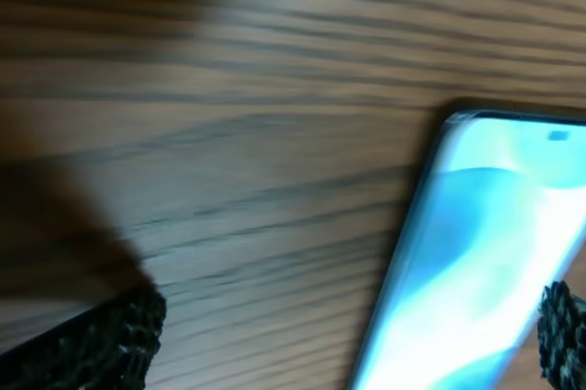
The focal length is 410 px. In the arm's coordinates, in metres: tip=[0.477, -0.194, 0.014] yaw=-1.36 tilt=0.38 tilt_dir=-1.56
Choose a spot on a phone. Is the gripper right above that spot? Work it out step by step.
Phone: at (525, 170)
Spot straight below the gripper: (323, 252)
Offset right in the image ≈ 0.059 m
Offset up in the image ≈ 0.020 m
Image right, in the arm's axes = (cos(yaw), sin(yaw)) = (cos(-1.36), sin(-1.36)) = (0.209, -0.978)
Image up, in the arm's axes = (-sin(yaw), cos(yaw)) = (0.978, 0.209)
Move = offset right × image right + offset up × image up = 0.059 × (0.209, -0.978) + 0.020 × (0.978, 0.209) = (0.032, -0.054) m
New position = tip + move = (0.477, -0.194) + (0.032, -0.054) = (0.509, -0.248) m
Distance to move = √(0.032² + (-0.054)²) = 0.063 m
Lined up (within 0.02 m)? 0.063 ≥ 0.02, so no
